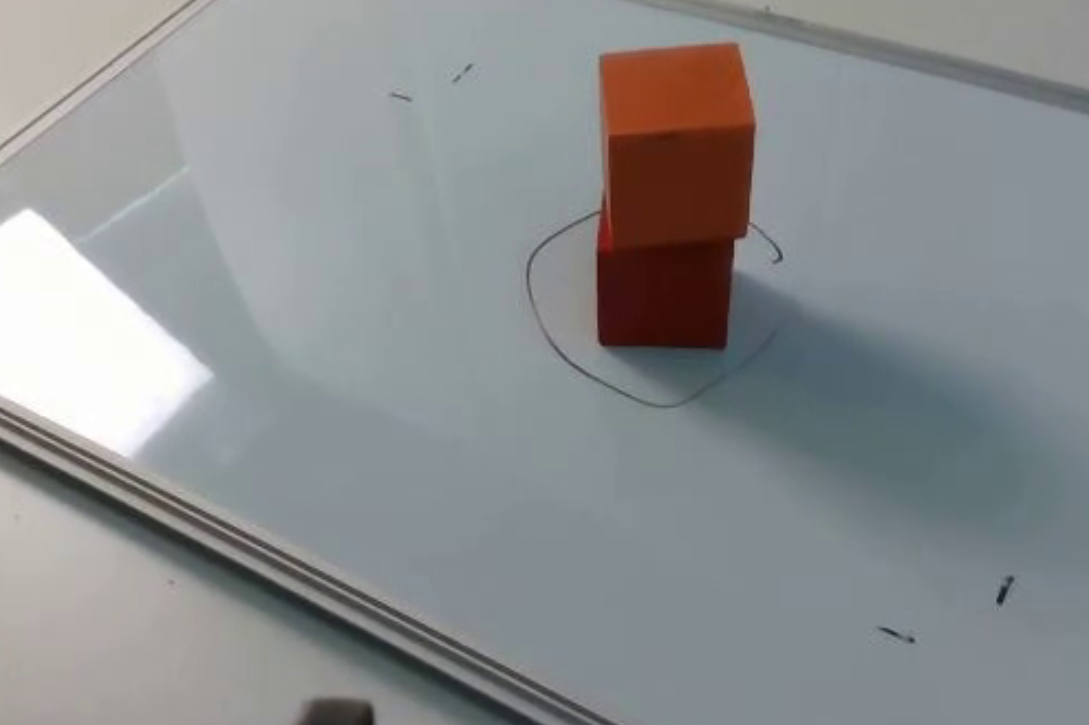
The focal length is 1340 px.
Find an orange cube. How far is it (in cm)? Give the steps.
Location: (675, 106)
Endpoints: (674, 48), (684, 242)
Size in the image = sqrt((684 - 674)^2 + (242 - 48)^2) = 194 px
Physical size ≈ 6.9 cm
Depth = focal length * physical size / size in the image = 1340 * 6.9 / 194 = 47.7 cm
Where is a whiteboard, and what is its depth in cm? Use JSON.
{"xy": [234, 289], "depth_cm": 58.1}
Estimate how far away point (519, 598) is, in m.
0.46
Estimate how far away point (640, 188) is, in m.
0.47
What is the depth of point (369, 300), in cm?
56.7
